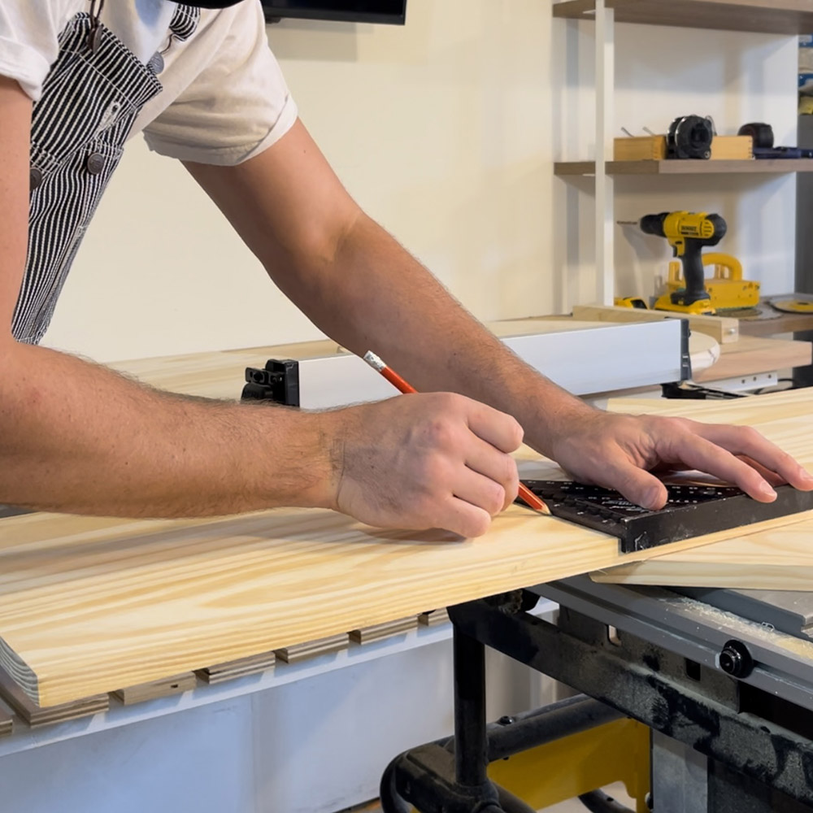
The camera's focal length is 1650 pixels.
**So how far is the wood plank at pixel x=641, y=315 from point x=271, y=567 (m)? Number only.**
1.29

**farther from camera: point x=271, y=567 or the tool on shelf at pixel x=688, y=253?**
tool on shelf at pixel x=688, y=253

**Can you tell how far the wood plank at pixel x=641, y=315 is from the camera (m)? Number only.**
2.42

